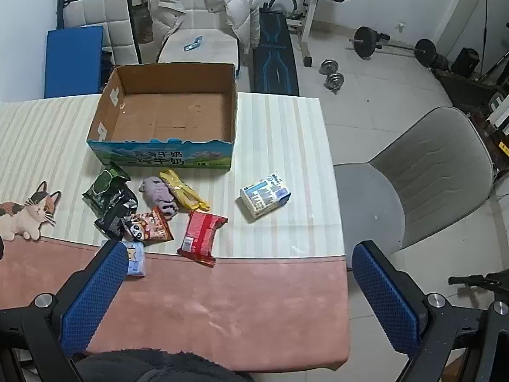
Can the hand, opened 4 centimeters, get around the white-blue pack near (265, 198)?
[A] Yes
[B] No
[B] No
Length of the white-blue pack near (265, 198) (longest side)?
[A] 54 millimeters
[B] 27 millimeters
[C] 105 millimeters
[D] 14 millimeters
[C] 105 millimeters
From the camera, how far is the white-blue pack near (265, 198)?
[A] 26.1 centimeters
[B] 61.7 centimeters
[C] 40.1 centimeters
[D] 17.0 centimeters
[B] 61.7 centimeters
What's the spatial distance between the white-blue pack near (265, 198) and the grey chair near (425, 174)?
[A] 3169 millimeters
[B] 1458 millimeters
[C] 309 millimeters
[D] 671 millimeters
[D] 671 millimeters
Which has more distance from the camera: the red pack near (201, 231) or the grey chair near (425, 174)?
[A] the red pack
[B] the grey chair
[B] the grey chair
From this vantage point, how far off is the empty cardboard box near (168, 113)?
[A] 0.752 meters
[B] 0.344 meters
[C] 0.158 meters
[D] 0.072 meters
[A] 0.752 meters
